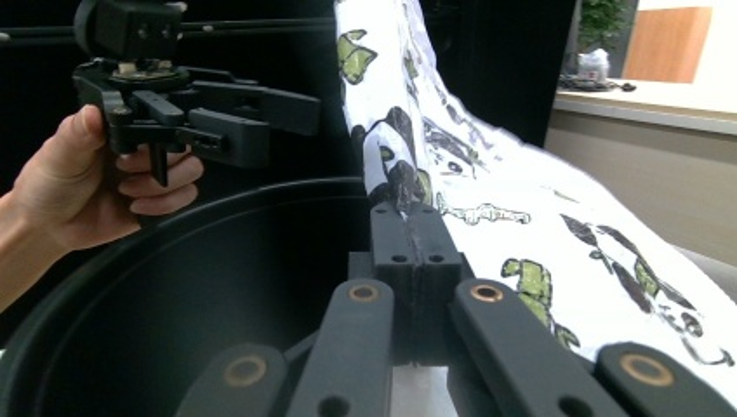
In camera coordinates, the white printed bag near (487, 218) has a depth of 155mm.
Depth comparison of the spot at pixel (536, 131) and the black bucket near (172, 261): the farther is the spot at pixel (536, 131).
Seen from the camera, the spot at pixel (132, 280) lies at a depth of 212mm.
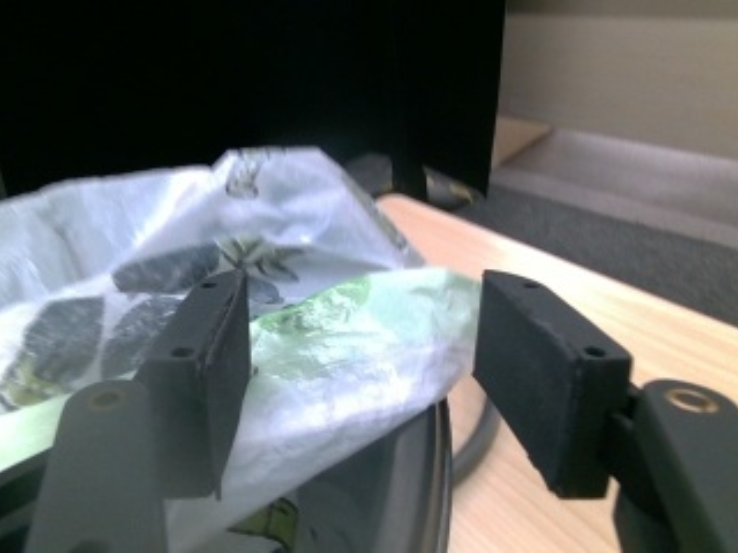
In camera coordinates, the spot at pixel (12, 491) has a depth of 60mm.
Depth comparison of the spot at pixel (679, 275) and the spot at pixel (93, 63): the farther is the spot at pixel (679, 275).
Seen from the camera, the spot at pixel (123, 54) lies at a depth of 1116mm.
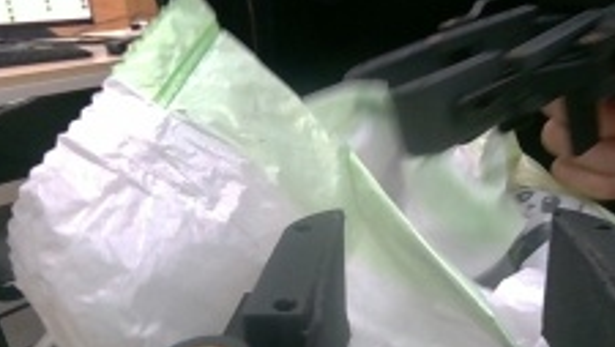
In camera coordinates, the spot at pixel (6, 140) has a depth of 1202mm.
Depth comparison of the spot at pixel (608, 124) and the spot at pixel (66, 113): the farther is the spot at pixel (66, 113).
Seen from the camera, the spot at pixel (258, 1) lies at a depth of 1644mm.
